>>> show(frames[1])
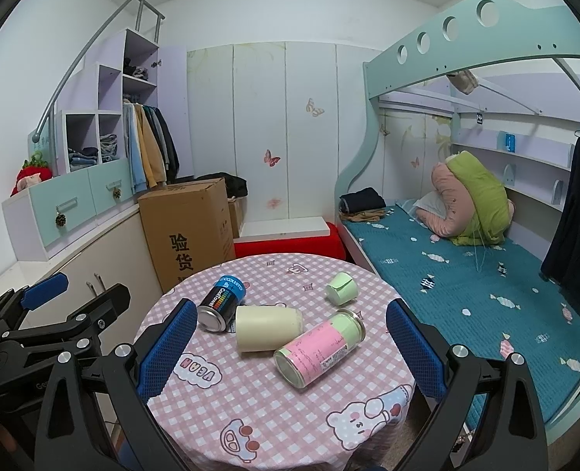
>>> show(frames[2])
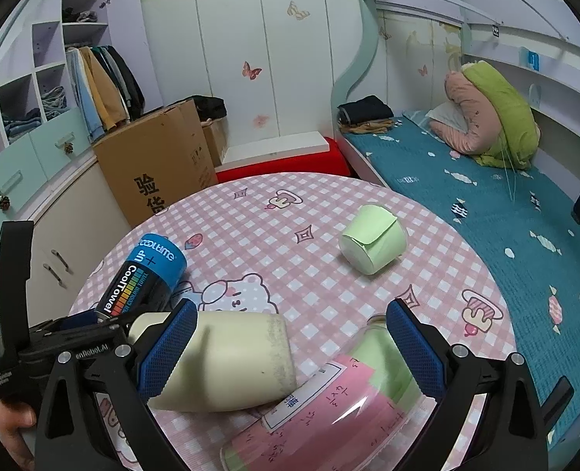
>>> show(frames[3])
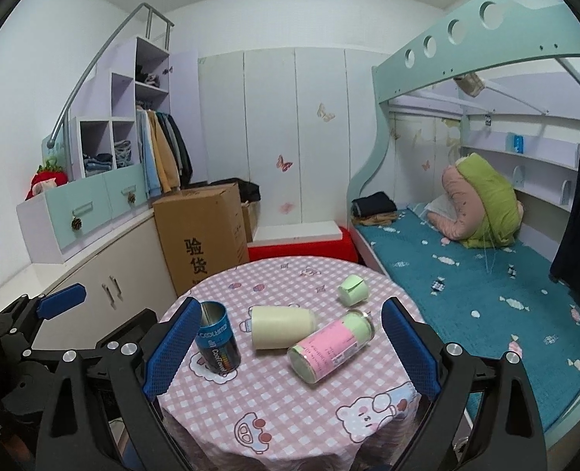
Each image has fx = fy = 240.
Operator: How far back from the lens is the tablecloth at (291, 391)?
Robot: 1.0 ft
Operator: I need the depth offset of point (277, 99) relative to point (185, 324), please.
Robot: 5.0 ft
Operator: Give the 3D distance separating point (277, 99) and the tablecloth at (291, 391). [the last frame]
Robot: 6.0 ft
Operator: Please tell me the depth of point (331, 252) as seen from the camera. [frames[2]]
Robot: 0.9 ft
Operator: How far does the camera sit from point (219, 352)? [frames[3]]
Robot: 1.1 ft
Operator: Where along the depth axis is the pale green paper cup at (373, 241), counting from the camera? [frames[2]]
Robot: 0.6 ft
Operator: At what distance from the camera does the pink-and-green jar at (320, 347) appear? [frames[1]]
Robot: 1.0 ft
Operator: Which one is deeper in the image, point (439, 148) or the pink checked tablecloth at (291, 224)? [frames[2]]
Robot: point (439, 148)
